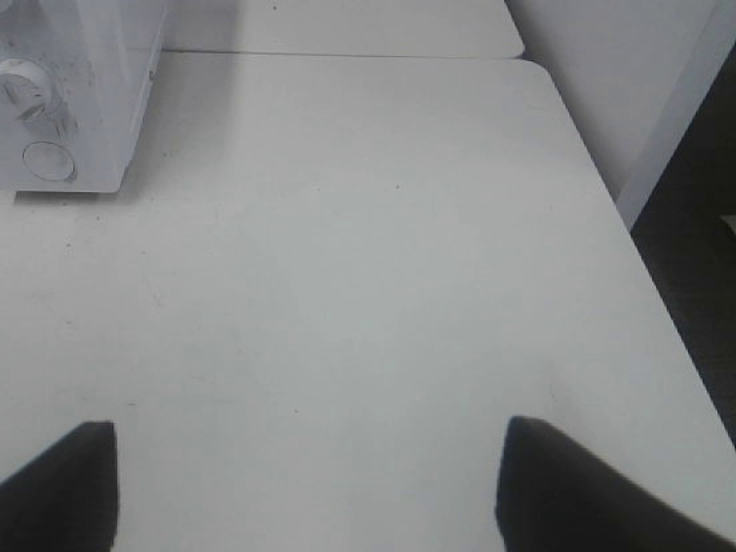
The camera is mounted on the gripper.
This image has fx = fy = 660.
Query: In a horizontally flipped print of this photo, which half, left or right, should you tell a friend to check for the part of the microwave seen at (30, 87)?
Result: right
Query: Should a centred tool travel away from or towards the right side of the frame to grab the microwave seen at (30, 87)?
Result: away from
